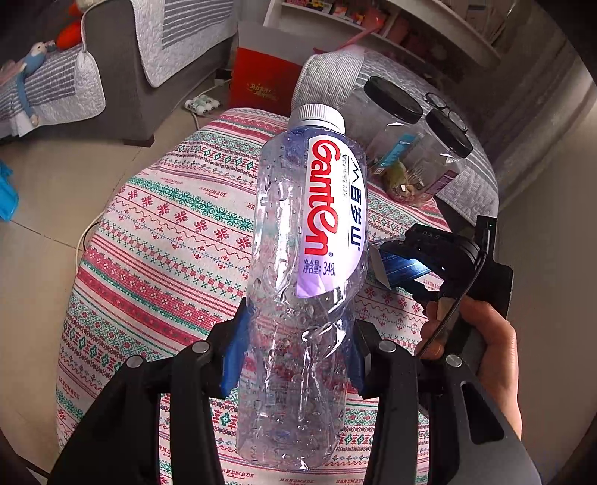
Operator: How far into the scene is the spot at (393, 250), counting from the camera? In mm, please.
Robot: roughly 258 millimeters
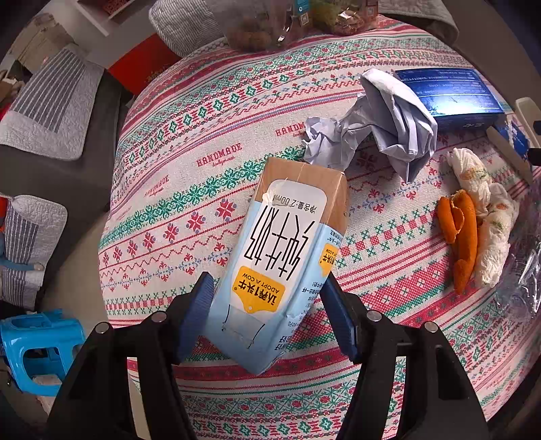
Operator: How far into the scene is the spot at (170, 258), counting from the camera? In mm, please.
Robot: roughly 163 millimeters
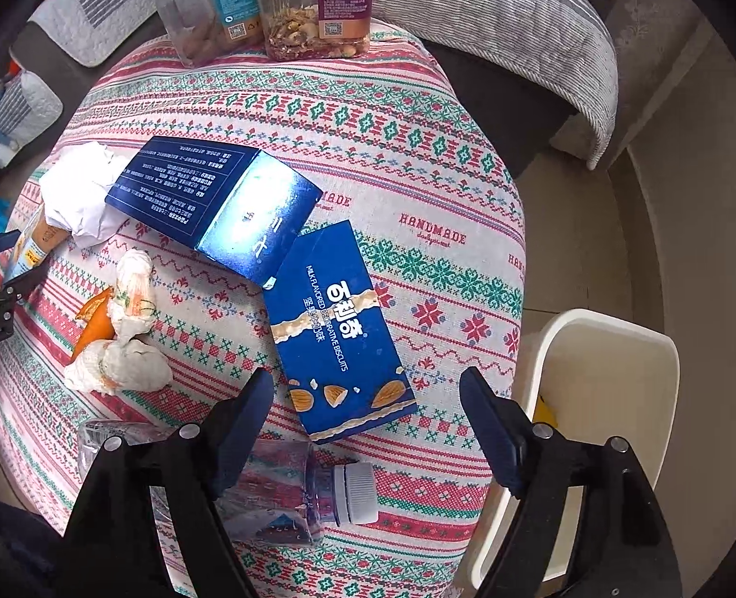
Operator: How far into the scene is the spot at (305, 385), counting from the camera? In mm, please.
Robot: roughly 131 millimeters
